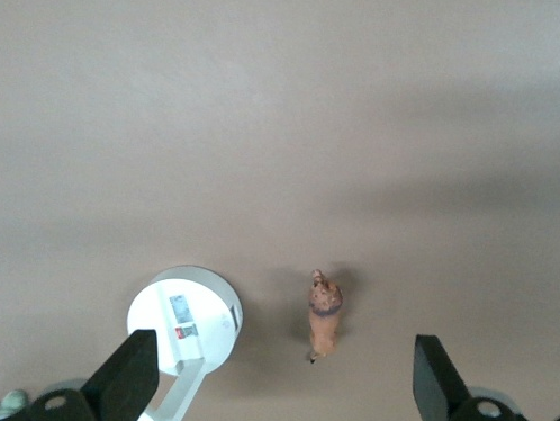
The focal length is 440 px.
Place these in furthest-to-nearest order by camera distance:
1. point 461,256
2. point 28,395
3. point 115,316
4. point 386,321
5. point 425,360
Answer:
point 28,395 → point 115,316 → point 386,321 → point 461,256 → point 425,360

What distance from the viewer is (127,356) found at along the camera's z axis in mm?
135

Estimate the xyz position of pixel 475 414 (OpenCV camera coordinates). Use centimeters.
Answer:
(4.7, 4.9, 10.2)

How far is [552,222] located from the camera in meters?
0.43

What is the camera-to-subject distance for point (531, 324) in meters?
0.47

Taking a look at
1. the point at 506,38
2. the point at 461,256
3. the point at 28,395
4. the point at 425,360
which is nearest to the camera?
the point at 425,360

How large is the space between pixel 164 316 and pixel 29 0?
13.89 inches

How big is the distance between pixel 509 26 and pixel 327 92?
185 mm

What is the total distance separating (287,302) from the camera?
1.629 ft

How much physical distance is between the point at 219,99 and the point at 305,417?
1.259 ft

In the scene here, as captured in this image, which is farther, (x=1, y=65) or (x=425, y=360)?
(x=1, y=65)

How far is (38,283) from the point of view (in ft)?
1.74

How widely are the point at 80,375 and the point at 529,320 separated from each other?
1.748 ft

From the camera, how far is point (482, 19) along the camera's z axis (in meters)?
0.39

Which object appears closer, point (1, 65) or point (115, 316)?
point (1, 65)

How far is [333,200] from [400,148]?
89 mm

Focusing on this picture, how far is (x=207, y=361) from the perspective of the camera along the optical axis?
0.49 m

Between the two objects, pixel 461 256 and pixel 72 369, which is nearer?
pixel 461 256

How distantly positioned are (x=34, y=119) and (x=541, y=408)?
65.3cm

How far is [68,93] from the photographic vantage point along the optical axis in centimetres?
46.7

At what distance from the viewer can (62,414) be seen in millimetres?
106

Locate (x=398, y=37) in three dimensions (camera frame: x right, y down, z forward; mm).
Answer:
(115, -168, 408)

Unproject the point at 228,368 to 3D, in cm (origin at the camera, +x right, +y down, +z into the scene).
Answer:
(-5.9, 18.7, 52.9)
